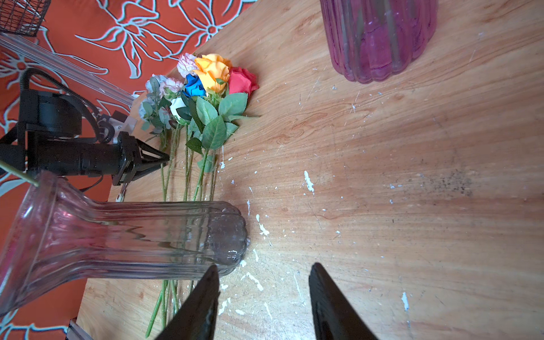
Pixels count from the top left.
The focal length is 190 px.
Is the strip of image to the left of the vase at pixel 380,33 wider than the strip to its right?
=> yes
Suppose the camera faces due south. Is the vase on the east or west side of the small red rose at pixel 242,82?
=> west
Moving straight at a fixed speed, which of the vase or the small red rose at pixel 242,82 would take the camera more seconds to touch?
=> the small red rose
